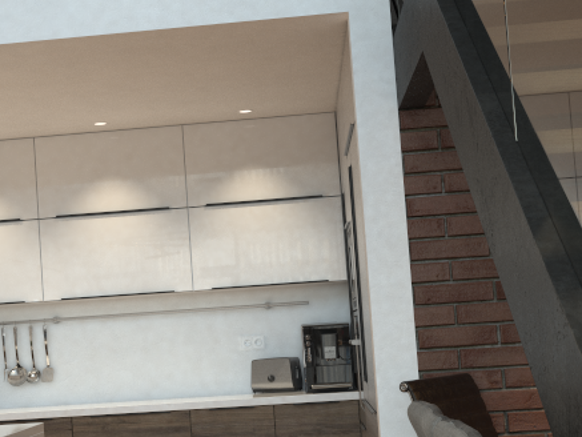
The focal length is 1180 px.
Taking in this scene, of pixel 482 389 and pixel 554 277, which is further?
pixel 482 389

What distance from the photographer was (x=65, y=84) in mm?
5440

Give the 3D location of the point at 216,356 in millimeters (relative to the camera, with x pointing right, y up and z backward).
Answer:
(-437, -808, -6888)

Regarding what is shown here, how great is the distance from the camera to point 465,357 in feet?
14.7

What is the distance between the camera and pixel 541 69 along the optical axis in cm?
216

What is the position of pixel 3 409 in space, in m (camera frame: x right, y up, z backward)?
(-1.65, -1.10, -6.65)

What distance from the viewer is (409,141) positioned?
180 inches

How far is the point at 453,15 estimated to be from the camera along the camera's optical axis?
10.2 feet

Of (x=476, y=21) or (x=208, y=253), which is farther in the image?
(x=208, y=253)

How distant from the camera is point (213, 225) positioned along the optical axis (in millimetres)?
6642

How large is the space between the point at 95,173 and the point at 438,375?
2881mm

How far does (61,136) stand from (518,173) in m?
4.73

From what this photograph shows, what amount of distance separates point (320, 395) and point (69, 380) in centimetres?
159

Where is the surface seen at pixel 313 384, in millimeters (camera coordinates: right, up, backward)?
(120, -895, -6374)

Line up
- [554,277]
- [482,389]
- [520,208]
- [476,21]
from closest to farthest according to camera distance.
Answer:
1. [554,277]
2. [520,208]
3. [476,21]
4. [482,389]

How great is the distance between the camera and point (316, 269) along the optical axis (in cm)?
661

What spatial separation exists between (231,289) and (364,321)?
5.74ft

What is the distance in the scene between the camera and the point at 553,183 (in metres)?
2.13

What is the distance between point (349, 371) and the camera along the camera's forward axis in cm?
641

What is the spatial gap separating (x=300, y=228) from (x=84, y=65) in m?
1.93

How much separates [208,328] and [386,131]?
266 cm

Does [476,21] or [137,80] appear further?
[137,80]

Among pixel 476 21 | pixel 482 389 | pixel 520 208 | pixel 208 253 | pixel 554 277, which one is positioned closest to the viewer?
pixel 554 277
